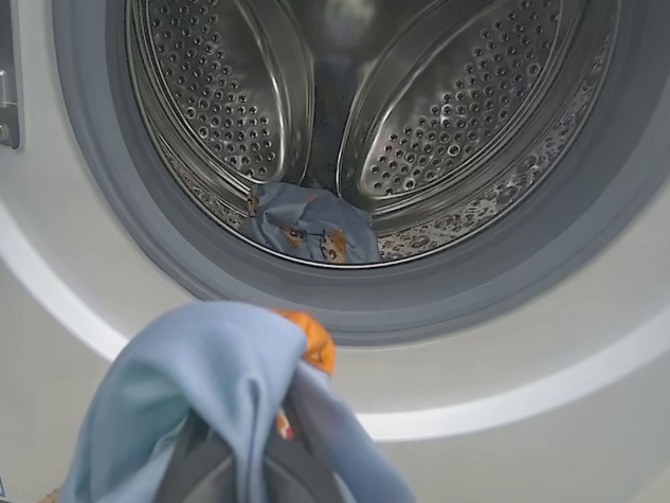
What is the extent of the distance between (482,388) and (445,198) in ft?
1.122

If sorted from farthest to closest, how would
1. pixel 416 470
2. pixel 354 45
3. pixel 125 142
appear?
pixel 354 45 > pixel 416 470 > pixel 125 142

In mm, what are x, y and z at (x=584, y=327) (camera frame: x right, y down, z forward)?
(146, 46, 330)

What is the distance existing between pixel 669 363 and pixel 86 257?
35.7 centimetres

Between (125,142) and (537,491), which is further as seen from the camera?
(537,491)

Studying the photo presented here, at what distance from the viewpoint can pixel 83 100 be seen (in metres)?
0.265

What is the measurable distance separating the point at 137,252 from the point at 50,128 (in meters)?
0.085

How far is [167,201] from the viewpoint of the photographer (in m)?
0.314

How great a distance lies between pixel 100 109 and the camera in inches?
10.60

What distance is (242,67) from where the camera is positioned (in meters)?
0.583

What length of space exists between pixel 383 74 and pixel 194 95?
21.2 centimetres

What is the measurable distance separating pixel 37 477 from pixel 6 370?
13.1 cm

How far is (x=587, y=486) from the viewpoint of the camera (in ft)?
1.330

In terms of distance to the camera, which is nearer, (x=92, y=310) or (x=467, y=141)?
(x=92, y=310)

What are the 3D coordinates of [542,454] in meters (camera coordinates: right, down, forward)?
(0.148, 0.146, 0.383)

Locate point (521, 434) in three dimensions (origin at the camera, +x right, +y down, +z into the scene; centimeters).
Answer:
(12.8, 12.7, 37.0)

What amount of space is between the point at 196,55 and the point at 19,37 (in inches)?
13.64

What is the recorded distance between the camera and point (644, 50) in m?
0.277

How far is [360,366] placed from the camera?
0.354 metres

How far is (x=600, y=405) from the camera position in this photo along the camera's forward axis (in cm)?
35.3

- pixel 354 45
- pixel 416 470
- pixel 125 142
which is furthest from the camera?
pixel 354 45

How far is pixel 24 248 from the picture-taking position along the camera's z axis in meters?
0.292

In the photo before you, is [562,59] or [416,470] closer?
[416,470]
